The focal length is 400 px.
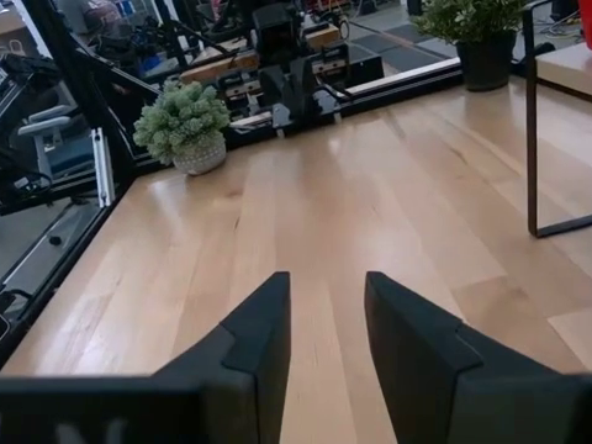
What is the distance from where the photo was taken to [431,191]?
44.2 cm

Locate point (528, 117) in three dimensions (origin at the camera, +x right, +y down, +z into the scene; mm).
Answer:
(174, -78, 296)

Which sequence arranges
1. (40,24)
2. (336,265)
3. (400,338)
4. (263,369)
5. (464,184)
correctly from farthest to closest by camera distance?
(40,24) > (464,184) > (336,265) > (400,338) > (263,369)

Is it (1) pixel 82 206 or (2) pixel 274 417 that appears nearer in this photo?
(2) pixel 274 417

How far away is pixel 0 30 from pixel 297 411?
165.77 inches

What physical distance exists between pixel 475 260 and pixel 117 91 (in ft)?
2.233

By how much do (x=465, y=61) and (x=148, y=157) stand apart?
0.598 m

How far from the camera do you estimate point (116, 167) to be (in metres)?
0.768

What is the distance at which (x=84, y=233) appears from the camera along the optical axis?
2.002 ft

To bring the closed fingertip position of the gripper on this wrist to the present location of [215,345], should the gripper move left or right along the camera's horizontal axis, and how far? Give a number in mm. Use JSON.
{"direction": "left", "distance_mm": 24}

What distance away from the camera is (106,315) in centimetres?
41.6

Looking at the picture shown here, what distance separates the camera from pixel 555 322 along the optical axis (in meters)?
0.262

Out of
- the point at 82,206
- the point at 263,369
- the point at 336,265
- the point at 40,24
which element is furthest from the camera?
the point at 82,206

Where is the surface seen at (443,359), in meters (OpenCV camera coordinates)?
(0.023, 0.022, 0.063)

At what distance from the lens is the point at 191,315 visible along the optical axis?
377mm

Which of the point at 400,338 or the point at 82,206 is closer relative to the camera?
the point at 400,338

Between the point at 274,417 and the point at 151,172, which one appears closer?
the point at 274,417

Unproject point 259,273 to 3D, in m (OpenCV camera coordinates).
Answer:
(-0.036, 0.051, 0.402)

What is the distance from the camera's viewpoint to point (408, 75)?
0.775 meters

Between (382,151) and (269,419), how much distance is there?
53.8 cm

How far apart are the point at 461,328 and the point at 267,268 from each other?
1.125 feet

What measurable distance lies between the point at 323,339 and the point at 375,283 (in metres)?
0.221

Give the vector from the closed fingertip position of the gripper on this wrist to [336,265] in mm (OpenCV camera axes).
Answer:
(27, 22, 268)

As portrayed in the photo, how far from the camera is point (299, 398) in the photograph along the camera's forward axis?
268mm

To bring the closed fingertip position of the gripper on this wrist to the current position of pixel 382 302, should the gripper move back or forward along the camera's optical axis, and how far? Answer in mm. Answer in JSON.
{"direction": "back", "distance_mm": 21}

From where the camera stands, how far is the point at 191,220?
1.823 ft

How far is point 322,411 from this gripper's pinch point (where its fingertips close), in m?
0.178
